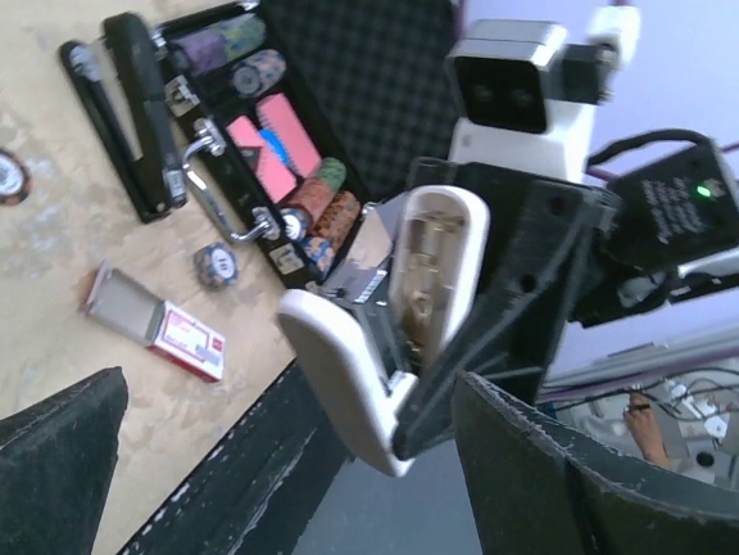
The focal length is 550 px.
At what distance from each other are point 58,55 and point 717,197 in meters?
0.442

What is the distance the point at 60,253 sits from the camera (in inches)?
13.85

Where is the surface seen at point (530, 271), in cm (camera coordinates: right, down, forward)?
(6.1, -0.2, 21.7)

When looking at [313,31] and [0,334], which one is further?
[313,31]

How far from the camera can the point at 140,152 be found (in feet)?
1.376

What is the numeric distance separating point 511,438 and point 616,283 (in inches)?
9.53

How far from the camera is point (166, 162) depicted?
411 millimetres

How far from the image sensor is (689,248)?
0.935ft

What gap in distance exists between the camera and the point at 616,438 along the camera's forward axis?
142.9 cm

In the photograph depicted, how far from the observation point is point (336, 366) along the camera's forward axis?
0.166m

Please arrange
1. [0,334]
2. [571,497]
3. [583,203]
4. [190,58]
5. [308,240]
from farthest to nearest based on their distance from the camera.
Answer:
[308,240], [190,58], [0,334], [583,203], [571,497]

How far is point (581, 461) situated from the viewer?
8.7 centimetres

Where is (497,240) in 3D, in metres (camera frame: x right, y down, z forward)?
(0.053, -0.015, 0.237)

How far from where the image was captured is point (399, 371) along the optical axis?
205mm

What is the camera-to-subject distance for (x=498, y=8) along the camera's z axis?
0.739 meters

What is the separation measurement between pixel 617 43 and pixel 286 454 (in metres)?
0.398

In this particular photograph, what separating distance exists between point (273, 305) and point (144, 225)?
0.164m

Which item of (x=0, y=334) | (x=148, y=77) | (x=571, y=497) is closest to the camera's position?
(x=571, y=497)

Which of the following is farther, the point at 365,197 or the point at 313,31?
the point at 365,197

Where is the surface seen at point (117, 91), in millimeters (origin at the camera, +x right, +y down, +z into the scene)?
(-197, -145, 414)

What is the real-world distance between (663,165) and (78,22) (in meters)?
0.440

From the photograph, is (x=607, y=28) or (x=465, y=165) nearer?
(x=607, y=28)

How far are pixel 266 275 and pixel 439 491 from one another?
15.01 inches
